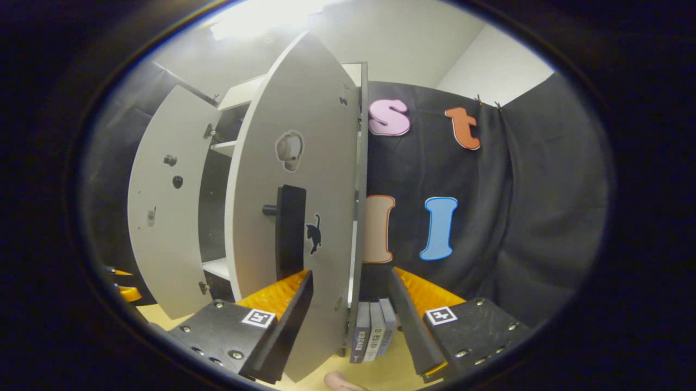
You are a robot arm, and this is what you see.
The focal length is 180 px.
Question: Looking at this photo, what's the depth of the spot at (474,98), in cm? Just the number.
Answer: 67.2

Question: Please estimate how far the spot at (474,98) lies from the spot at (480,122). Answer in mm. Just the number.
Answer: 239

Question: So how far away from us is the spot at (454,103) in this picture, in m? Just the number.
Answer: 0.668

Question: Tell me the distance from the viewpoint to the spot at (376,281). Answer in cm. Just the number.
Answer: 67.9

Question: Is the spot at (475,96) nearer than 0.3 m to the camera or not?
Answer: No

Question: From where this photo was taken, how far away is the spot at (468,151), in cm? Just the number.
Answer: 64.9

